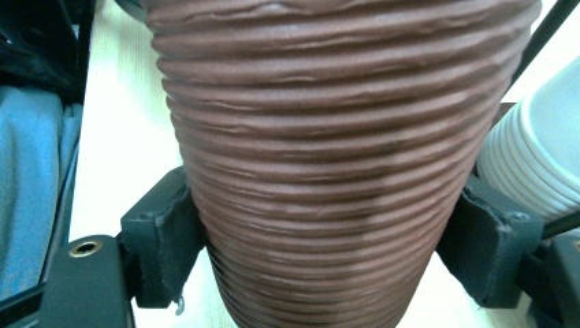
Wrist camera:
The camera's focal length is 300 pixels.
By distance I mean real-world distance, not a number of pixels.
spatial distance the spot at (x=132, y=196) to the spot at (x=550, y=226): 24 centimetres
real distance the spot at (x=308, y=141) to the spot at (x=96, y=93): 26 centimetres
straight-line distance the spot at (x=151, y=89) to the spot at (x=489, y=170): 25 centimetres
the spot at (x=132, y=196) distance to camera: 20 centimetres
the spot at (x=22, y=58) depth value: 24 centimetres
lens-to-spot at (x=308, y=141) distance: 5 centimetres
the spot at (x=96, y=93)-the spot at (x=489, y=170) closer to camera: the spot at (x=489, y=170)
